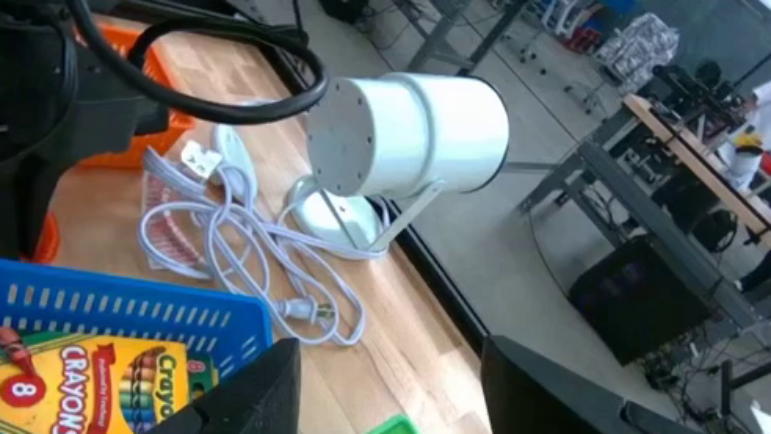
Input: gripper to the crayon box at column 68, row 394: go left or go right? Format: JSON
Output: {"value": "left"}
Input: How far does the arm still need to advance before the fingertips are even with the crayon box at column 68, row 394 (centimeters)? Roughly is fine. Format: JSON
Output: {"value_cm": 11}
